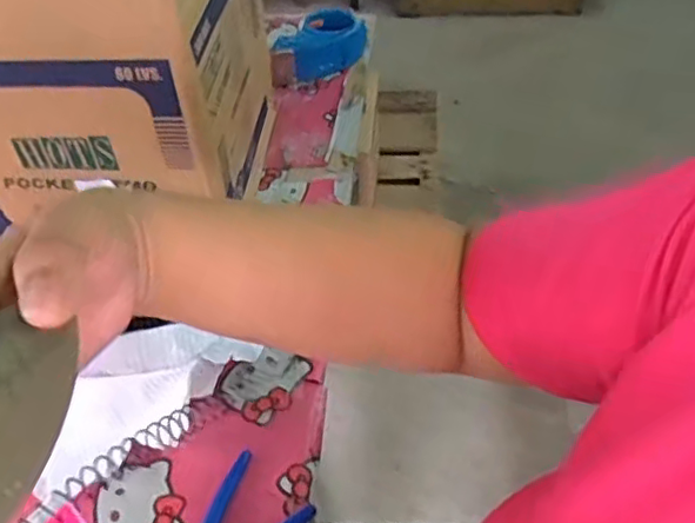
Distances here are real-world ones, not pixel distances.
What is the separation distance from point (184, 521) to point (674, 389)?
1.493ft

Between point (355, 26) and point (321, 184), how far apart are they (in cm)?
30.0

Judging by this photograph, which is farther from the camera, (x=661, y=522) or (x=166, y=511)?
(x=166, y=511)

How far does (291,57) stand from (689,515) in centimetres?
84.2

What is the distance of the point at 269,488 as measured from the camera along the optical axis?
600mm

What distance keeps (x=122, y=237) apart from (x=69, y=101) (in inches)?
14.42

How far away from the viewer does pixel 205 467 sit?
24.11 inches

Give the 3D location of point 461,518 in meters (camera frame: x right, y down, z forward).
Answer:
(0.207, 0.468, 1.340)

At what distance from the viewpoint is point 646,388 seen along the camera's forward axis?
255mm

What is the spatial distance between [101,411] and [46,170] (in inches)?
9.57

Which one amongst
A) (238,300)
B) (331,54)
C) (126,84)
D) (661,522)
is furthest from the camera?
(331,54)

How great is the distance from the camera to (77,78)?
577 millimetres

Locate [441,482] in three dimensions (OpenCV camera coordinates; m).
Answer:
(0.172, 0.406, 1.344)

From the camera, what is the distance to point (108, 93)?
0.58 metres

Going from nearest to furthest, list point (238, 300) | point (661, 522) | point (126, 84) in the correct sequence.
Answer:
1. point (661, 522)
2. point (238, 300)
3. point (126, 84)

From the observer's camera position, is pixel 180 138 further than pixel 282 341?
Yes

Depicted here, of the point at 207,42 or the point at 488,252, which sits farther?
the point at 207,42

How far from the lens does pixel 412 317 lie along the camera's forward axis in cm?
37.8

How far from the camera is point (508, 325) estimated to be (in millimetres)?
346

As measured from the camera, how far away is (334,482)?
132.5cm

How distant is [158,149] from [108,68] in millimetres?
90

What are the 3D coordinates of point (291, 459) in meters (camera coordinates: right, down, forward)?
(-0.050, 0.169, 0.614)

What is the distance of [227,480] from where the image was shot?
59.5cm
